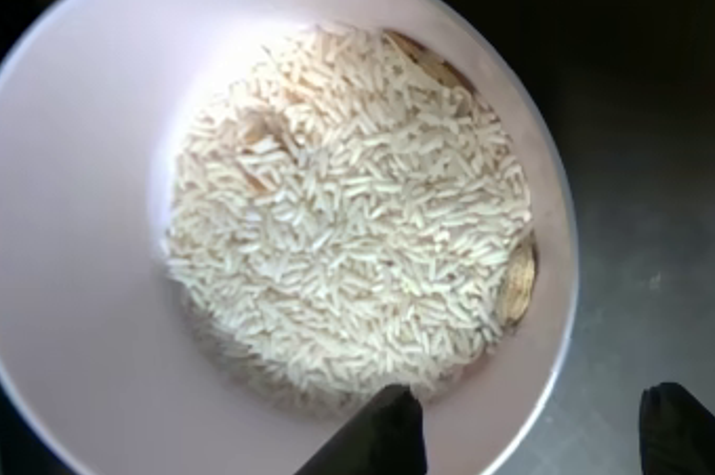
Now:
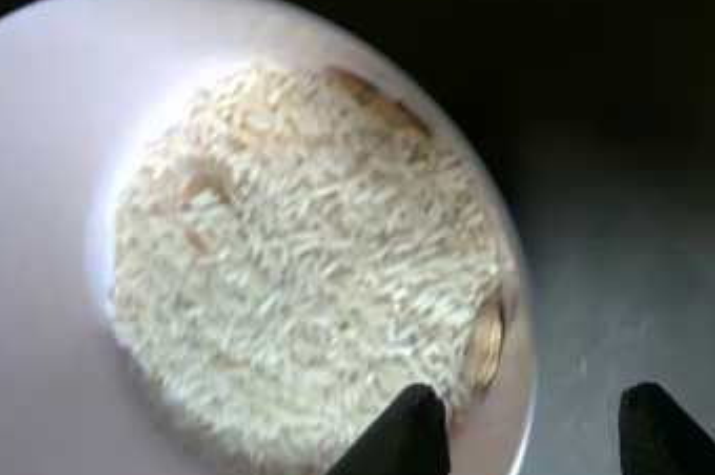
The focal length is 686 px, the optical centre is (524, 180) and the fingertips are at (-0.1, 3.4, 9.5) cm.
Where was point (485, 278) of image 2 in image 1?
[520, 224]
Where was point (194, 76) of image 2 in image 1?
[258, 32]
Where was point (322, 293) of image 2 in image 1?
[371, 232]
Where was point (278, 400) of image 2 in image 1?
[324, 331]
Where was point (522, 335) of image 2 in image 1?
[553, 274]
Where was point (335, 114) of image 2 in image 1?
[388, 72]
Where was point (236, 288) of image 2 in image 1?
[291, 227]
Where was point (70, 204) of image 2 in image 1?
[137, 147]
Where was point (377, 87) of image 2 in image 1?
[428, 47]
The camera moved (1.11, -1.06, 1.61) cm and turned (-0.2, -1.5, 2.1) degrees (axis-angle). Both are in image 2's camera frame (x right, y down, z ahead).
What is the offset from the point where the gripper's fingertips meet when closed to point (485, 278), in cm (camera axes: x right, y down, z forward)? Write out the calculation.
Same point in image 1: (520, 224)
Lens distortion: small
Corrected for the turn = (520, 224) rotated by (0.2, 1.5, -2.1) degrees = (540, 221)
Disparity in y = 221 - 278 = -57 px
Pixels from centre = 221 - 180 = 41 px
Depth = (focal length × move down - pixels from centre × move ahead) / disparity = (686 × (-1.06) - 41 × 1.61) / (-57) = (-727.16 - 66.01) / (-57) = -793.17 / (-57) = 13.9 cm
Right of the camera = (x - centre x) × depth / focal length = (485 - 524) × 13.9 / 686 = -0.8 cm
Down from the camera = (y - centre y) × depth / focal length = (278 - 180) × 13.9 / 686 = 2.0 cm
From the fingertips = (right, down, depth) - fingertips = (-0.8, 2.0, 13.9) - (-0.1, 3.4, 9.5) = (-0.7, -1.4, 4.4) cm
Between the fingers? no
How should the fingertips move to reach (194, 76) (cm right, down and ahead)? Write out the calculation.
Same point in image 1: (258, 32)
Lens distortion: small
Corrected for the turn = (258, 32) rotated by (0.2, 1.5, -2.1) degrees = (273, 40)
Disparity in x = 273 - 194 = 79 px
Pixels from centre = 273 - 524 = -251 px
Depth = (focal length × move right - pixels from centre × move ahead) / disparity = (686 × 1.11 - (-251) × 1.61) / 79 = (761.46 - (-404.11)) / 79 = 1165.57 / 79 = 14.8 cm
Right of the camera = (x - centre x) × depth / focal length = (194 - 524) × 14.8 / 686 = -7.1 cm
Down from the camera = (y - centre y) × depth / focal length = (76 - 180) × 14.8 / 686 = -2.2 cm
From the fingertips = (right, down, depth) - fingertips = (-7.1, -2.2, 14.8) - (-0.1, 3.4, 9.5) = (-7.0, -5.6, 5.3) cm
Between the fingers? no
